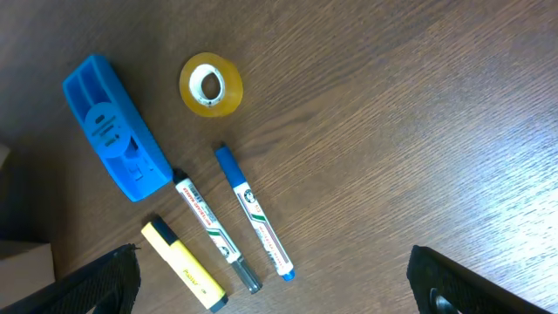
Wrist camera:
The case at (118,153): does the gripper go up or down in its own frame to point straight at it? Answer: down
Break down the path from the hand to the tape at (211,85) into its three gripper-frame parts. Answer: left by 6.3 cm / up by 2.1 cm / forward by 19.8 cm
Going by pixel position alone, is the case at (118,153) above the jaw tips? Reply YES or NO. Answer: YES
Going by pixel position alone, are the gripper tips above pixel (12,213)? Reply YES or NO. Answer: NO
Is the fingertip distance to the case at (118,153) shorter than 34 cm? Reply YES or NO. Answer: YES
